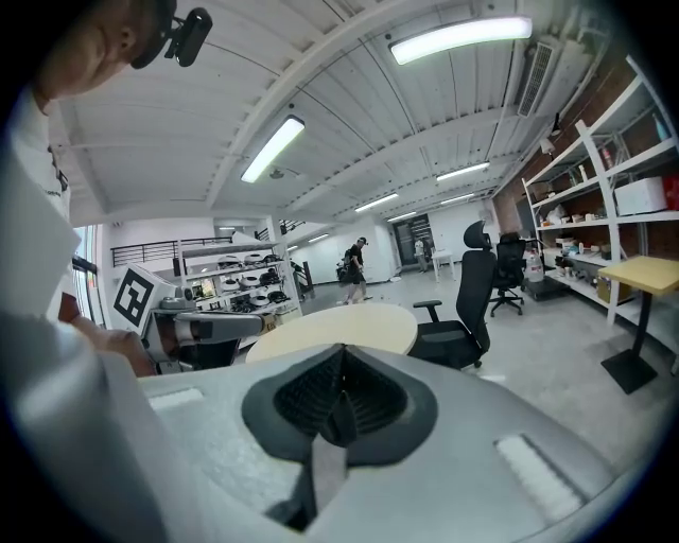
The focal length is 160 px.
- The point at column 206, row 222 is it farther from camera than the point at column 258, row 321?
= yes
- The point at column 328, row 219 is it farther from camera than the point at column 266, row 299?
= yes
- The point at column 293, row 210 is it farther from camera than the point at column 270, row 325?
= yes
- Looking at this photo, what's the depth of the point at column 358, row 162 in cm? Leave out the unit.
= 254
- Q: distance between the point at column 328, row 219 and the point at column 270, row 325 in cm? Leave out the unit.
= 349
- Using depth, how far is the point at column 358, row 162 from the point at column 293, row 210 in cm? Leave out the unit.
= 198
